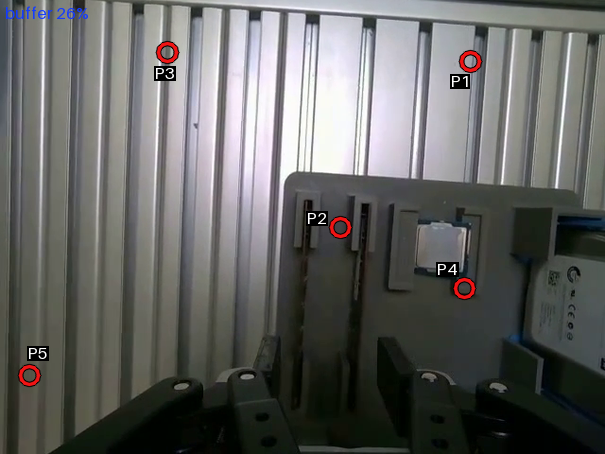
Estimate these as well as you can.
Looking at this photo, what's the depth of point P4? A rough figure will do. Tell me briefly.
Maybe 25 centimeters.
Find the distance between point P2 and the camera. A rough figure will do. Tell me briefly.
About 25 centimeters.
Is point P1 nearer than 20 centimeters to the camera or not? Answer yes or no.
no
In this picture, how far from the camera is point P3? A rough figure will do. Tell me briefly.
Somewhere near 26 centimeters.
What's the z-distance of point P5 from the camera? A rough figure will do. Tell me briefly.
Looks like 27 centimeters.
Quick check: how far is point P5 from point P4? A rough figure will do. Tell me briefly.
31 centimeters
